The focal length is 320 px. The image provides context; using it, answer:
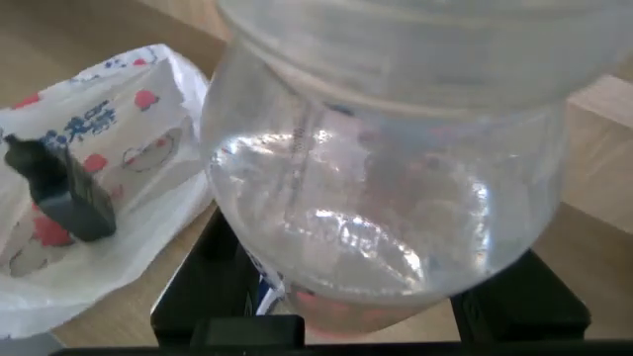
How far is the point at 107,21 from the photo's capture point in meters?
0.614

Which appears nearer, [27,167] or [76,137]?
[27,167]

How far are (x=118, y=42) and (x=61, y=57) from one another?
0.093 meters

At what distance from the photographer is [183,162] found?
412 millimetres

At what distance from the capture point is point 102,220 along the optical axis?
0.334 meters

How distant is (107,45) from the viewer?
57.1 cm

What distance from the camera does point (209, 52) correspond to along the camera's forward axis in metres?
0.582

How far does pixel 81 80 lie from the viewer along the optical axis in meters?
0.336

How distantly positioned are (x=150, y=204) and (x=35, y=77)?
1.145 feet

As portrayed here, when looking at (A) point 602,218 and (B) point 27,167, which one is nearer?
(B) point 27,167

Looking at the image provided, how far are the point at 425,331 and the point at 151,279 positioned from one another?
0.306 meters

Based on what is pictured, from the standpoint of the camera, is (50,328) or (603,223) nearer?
(50,328)

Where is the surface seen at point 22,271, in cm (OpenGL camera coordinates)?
(-28.8, -9.4, -31.5)

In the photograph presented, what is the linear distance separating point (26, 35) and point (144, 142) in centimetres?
37.7

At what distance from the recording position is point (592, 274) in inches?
16.02

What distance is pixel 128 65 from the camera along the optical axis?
0.356 m

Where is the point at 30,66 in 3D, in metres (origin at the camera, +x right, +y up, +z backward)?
(-0.461, 0.178, -0.518)

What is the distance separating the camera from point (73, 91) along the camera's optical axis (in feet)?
1.082

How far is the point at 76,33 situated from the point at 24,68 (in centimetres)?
11.7

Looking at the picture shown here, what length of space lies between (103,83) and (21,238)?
7.33 inches

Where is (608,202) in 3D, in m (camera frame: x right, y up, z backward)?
(0.346, -0.031, -0.374)
